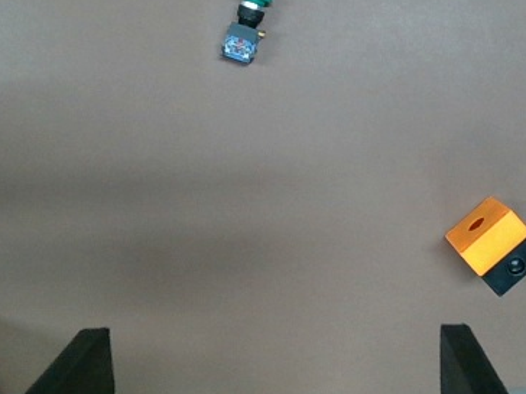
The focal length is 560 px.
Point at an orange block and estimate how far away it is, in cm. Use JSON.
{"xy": [484, 238], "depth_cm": 58.7}
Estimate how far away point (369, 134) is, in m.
0.654
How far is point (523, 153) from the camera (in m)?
0.656
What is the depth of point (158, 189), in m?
0.662
